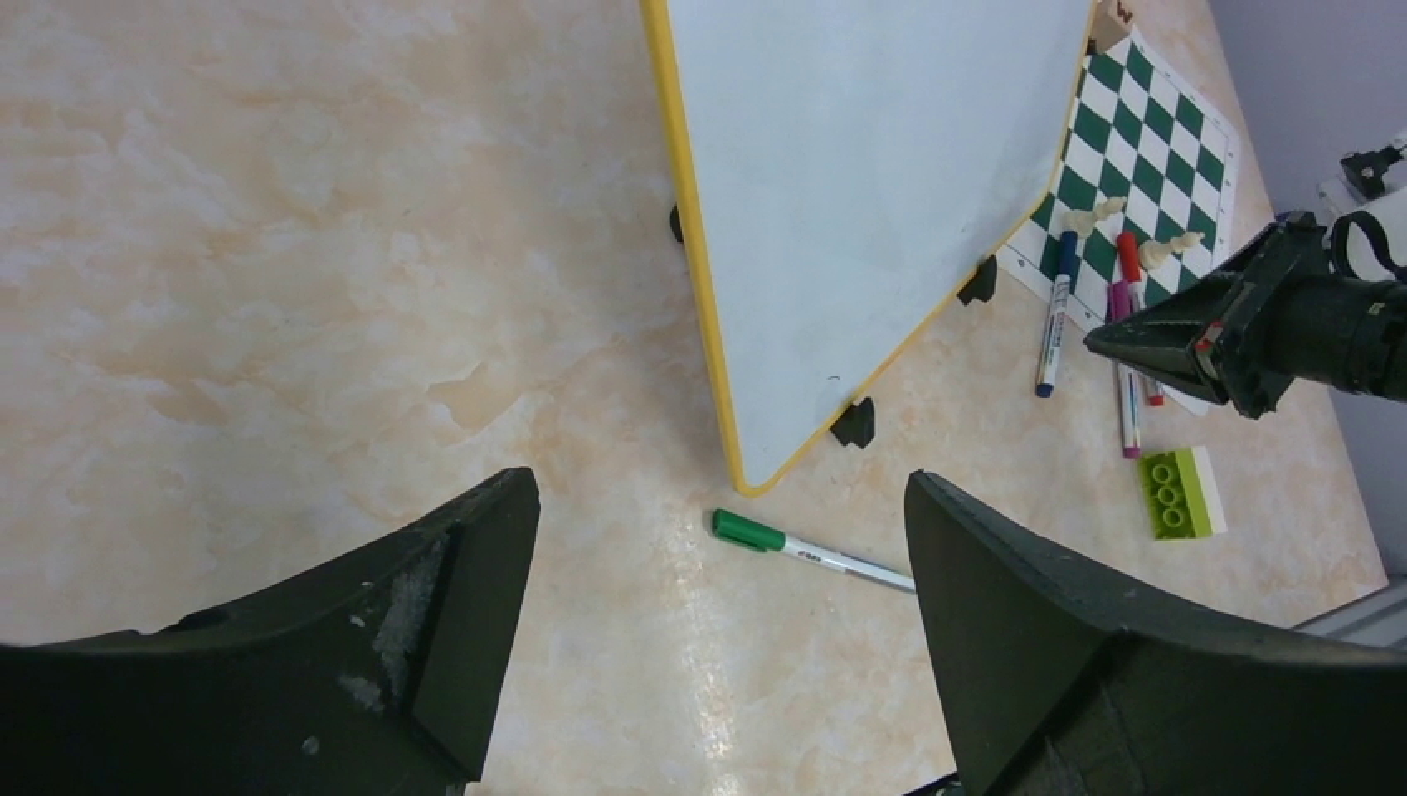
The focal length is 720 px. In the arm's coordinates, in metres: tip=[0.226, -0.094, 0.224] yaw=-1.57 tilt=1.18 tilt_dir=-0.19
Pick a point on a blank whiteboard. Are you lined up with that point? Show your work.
Blank whiteboard: pixel (866, 111)
Going straight down, the gripper lands at: (526, 549)
Gap right in the image ~ 0.097 m
Gap up in the image ~ 0.170 m
Image right, in the arm's axes = (cos(yaw), sin(yaw)) = (cos(-1.57), sin(-1.57)) = (0.001, -1.000)
Image up, in the arm's axes = (-sin(yaw), cos(yaw)) = (1.000, 0.001)
Move = gap right * image right + gap up * image up = 0.097 * (0.001, -1.000) + 0.170 * (1.000, 0.001) = (0.170, -0.097) m
Target = tip + move = (0.226, -0.094) + (0.170, -0.097) = (0.396, -0.191) m
Distance to move = sqrt(0.170**2 + (-0.097)**2) = 0.196 m
Lined up (within 0.02 m)? 0.196 >= 0.02, so no
